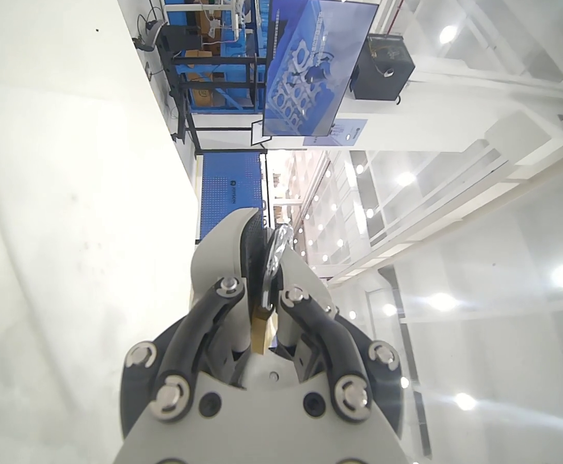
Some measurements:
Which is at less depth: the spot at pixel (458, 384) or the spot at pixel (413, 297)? The spot at pixel (458, 384)
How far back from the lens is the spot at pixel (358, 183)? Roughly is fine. 18 ft
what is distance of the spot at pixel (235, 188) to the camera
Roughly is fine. 12 ft
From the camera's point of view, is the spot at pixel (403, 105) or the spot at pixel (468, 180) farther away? The spot at pixel (468, 180)
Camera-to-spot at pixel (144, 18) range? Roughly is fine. 6 ft
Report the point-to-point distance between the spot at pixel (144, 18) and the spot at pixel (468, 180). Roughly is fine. 15 ft
